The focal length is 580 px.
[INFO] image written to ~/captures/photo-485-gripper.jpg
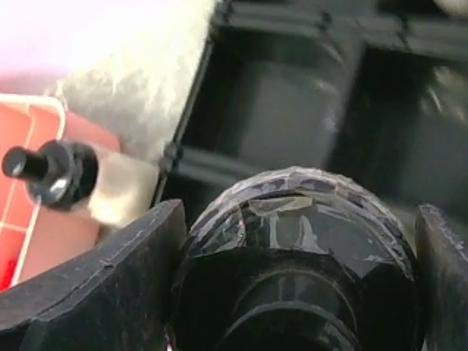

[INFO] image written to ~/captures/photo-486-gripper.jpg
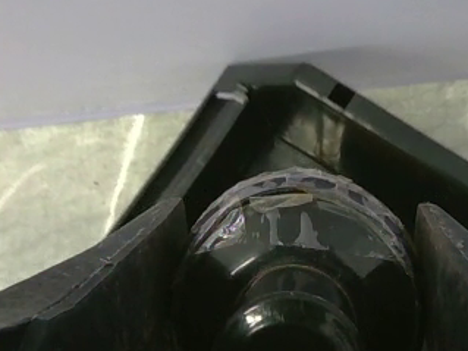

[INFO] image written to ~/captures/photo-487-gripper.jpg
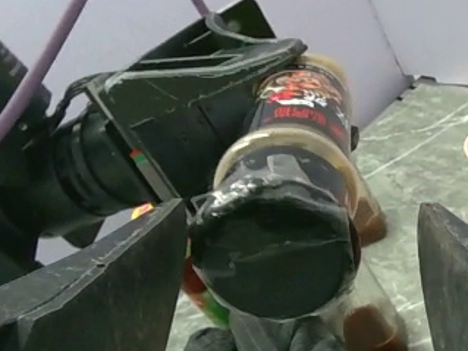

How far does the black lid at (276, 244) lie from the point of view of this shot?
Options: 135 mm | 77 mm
135 mm
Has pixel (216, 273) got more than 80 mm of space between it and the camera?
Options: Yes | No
Yes
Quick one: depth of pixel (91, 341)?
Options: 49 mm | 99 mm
99 mm
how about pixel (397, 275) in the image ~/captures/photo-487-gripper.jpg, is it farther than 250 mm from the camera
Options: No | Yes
Yes
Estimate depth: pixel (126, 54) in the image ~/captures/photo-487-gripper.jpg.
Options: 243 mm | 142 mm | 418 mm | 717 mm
717 mm
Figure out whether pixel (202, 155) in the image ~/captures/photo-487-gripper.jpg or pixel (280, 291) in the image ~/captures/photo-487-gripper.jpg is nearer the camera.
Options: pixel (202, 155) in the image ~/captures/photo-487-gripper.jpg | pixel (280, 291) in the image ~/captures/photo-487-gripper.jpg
pixel (280, 291) in the image ~/captures/photo-487-gripper.jpg
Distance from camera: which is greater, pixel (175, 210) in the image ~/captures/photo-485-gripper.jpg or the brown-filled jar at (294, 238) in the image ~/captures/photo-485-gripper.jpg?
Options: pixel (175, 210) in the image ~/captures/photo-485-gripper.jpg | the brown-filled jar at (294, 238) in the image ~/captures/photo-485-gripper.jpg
pixel (175, 210) in the image ~/captures/photo-485-gripper.jpg
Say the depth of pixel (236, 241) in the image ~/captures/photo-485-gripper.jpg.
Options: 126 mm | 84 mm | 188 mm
126 mm
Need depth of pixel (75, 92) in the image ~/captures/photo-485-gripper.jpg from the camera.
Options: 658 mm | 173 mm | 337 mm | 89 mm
658 mm
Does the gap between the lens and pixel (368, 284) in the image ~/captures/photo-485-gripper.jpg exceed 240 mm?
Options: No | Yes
No
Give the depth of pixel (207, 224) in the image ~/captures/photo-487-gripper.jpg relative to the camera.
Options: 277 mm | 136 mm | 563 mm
136 mm
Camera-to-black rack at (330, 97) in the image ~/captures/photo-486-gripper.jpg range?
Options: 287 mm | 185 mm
185 mm
